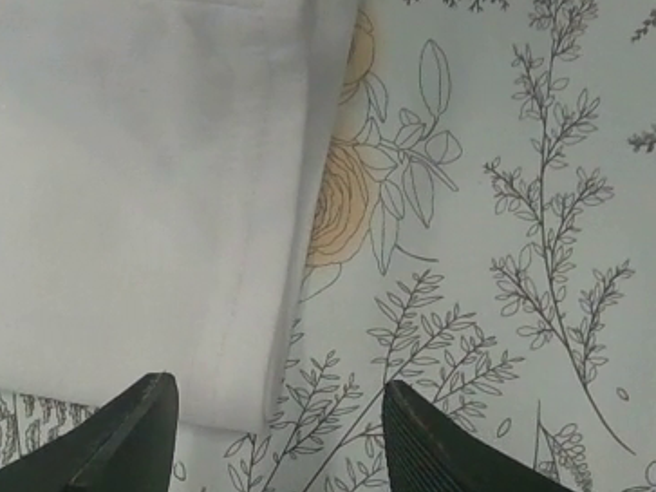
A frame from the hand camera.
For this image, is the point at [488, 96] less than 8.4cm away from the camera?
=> no
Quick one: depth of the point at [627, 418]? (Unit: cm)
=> 19cm.
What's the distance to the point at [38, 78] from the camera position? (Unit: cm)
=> That's 19cm.
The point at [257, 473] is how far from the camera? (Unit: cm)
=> I'd estimate 19cm.
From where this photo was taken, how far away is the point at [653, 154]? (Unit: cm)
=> Maybe 20cm.
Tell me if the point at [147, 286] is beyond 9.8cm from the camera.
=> yes
